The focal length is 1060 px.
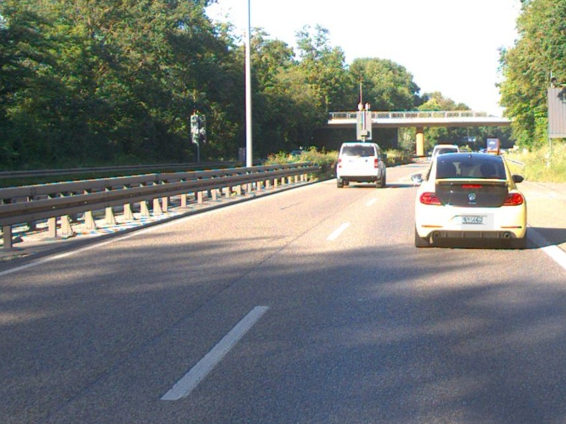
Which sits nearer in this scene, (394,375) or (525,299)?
(394,375)

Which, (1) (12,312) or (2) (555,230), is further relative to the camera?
(2) (555,230)

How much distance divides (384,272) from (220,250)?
390cm

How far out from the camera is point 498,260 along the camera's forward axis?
15020 mm

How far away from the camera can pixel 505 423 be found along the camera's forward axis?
6.03 metres

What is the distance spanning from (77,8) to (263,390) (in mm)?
67651

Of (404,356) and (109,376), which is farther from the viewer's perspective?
(404,356)

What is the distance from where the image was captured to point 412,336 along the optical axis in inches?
352

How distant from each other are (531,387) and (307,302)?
4355mm

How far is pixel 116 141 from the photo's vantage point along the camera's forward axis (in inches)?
3094

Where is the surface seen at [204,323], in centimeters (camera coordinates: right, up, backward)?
(-70, -95, -979)

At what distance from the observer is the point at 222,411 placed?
6.49 m

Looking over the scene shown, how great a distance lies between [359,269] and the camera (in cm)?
1408

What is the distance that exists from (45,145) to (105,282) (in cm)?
5449

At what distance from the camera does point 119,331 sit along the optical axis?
9337 millimetres

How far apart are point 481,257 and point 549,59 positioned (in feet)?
141

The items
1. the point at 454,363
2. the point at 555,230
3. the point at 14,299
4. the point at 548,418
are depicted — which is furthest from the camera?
the point at 555,230

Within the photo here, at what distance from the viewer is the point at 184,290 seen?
476 inches

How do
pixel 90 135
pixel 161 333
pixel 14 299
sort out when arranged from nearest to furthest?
pixel 161 333 → pixel 14 299 → pixel 90 135

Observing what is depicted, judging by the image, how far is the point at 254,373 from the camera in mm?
7518

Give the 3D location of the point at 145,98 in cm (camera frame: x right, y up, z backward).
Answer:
(-987, 782, -7777)

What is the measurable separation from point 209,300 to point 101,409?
465 cm

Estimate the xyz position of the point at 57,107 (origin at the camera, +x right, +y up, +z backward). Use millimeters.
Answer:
(-14079, 6305, -68534)
